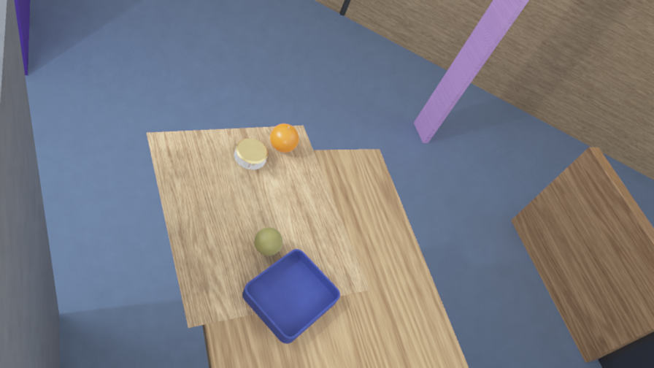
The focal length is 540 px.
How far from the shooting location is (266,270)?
1222 millimetres

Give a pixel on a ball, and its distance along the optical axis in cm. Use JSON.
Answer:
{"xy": [268, 241], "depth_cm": 123.2}

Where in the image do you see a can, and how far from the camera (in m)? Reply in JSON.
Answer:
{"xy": [250, 154], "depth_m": 1.402}

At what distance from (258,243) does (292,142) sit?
328 mm

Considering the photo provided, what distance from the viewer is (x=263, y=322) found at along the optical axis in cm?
117.9

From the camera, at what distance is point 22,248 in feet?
3.04

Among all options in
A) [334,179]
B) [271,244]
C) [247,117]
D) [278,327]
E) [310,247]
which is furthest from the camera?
[247,117]

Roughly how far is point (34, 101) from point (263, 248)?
1793mm

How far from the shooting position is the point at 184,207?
128.6 cm

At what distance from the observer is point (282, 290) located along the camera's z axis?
1.24 metres

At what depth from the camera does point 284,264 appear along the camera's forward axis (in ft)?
4.19

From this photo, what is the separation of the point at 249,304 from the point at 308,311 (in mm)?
136

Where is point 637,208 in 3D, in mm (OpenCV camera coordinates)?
(1353, 107, 2353)

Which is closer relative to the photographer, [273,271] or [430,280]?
[273,271]

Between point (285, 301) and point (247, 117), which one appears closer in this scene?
point (285, 301)

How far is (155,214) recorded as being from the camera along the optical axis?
2.33 m

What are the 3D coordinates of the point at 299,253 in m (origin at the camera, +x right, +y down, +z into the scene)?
(-0.065, 0.166, 1.288)

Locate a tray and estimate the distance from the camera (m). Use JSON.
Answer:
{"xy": [290, 295], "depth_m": 1.235}

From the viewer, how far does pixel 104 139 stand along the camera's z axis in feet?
8.10

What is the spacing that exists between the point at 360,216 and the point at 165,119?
154.9 cm
